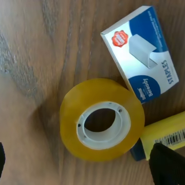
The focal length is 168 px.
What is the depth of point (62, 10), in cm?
9.7
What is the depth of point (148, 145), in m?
0.121
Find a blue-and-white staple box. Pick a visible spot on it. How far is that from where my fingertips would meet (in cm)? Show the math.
Where the fingertips would meet: at (74, 151), depth: about 9.5 cm
Blue-and-white staple box: at (141, 52), depth: about 9.6 cm
Forward = object depth - fingertip depth = 9.6 - 9.5 = 0.1 cm
Right of the fingertips: about 3.9 cm
Down from the fingertips: about -5.7 cm
Distance = sqrt(forward^2 + right^2 + down^2) = sqrt(0.1^2 + 3.9^2 + (-5.7)^2) = 6.9 cm
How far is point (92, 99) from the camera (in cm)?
9.9
